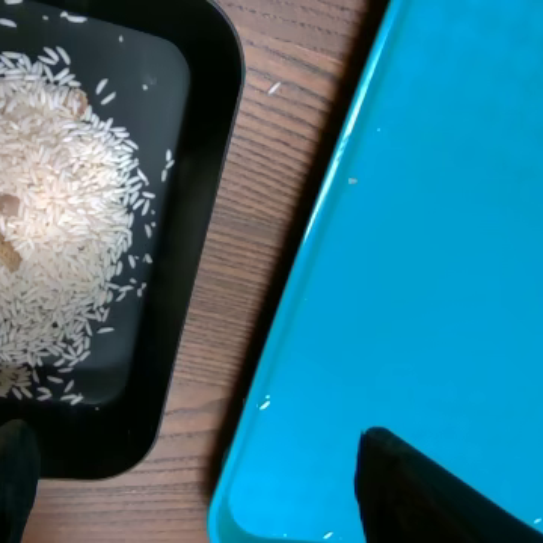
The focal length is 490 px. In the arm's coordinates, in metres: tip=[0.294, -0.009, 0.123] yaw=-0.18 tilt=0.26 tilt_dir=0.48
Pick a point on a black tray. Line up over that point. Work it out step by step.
Black tray: pixel (180, 300)
Spot straight below the gripper: (136, 263)
Error right in the picture ≈ 0.015 m
Error up in the picture ≈ -0.008 m
Picture right, in the arm's axes = (cos(yaw), sin(yaw)) = (cos(-0.18), sin(-0.18)) = (0.984, -0.179)
Picture up, in the arm's axes = (-sin(yaw), cos(yaw)) = (0.179, 0.984)
Move = error right · picture right + error up · picture up = 0.015 · (0.984, -0.179) + (-0.008) · (0.179, 0.984) = (0.013, -0.011) m
Goal = tip + move = (0.294, -0.009) + (0.013, -0.011) = (0.307, -0.020) m
Distance to move = √(0.013² + (-0.011)²) = 0.017 m
Lined up already (within 0.02 m)? 0.017 < 0.02, so yes
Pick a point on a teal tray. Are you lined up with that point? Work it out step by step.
Teal tray: pixel (469, 227)
Spot straight below the gripper: (136, 263)
Error right in the picture ≈ 0.170 m
Error up in the picture ≈ 0.012 m
Picture right, in the arm's axes = (cos(yaw), sin(yaw)) = (cos(-0.18), sin(-0.18)) = (0.984, -0.179)
Picture up, in the arm's axes = (-sin(yaw), cos(yaw)) = (0.179, 0.984)
Move = error right · picture right + error up · picture up = 0.170 · (0.984, -0.179) + 0.012 · (0.179, 0.984) = (0.169, -0.019) m
Goal = tip + move = (0.294, -0.009) + (0.169, -0.019) = (0.463, -0.028) m
Distance to move = √(0.169² + (-0.019)²) = 0.170 m
Lined up (within 0.02 m)? 0.170 ≥ 0.02, so no
